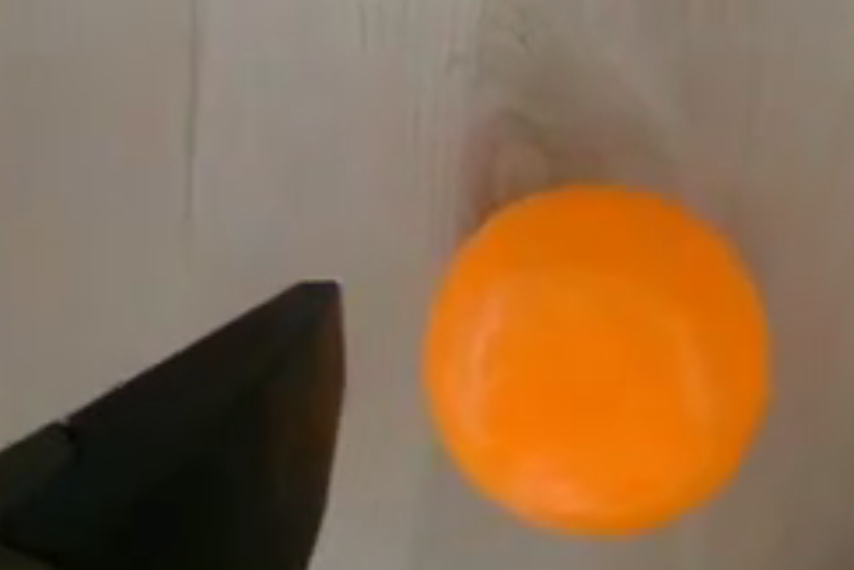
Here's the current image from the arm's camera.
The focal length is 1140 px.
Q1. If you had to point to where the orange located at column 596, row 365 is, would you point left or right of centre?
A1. right

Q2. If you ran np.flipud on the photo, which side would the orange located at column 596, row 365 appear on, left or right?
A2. right

